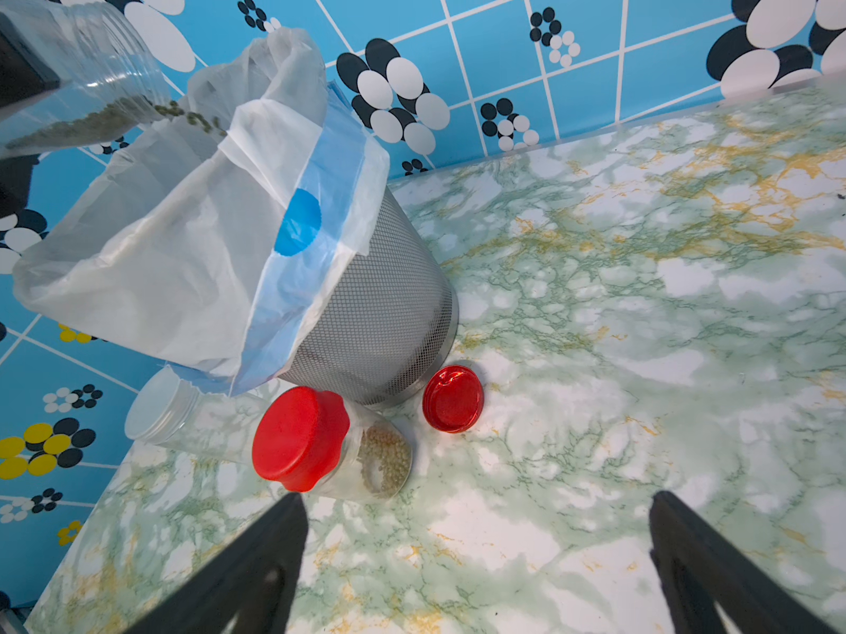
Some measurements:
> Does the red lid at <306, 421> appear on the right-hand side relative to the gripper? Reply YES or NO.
NO
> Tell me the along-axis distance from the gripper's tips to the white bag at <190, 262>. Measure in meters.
Looks like 0.117 meters.
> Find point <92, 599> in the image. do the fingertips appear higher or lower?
In the image, the fingertips appear higher than point <92, 599>.
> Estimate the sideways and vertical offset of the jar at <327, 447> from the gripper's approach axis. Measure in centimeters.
The alignment correction needed for the jar at <327, 447> in the end effector's frame is 10.7 centimeters to the left and 11.5 centimeters down.
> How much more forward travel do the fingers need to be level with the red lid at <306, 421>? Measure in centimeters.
Approximately 13.6 centimeters.
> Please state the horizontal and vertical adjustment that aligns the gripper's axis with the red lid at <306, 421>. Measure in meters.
To line the gripper up with the red lid at <306, 421> in its own frame, it should move 0.122 meters to the left and 0.098 meters down.
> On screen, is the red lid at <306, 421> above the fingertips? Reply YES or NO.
YES.
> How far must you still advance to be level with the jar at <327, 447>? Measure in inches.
Still 5.1 inches.
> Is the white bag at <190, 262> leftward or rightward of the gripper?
Confirmed: left.
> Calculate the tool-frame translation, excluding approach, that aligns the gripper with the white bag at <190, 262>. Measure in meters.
The alignment correction needed for the white bag at <190, 262> in the tool frame is 0.152 meters to the left and 0.024 meters up.
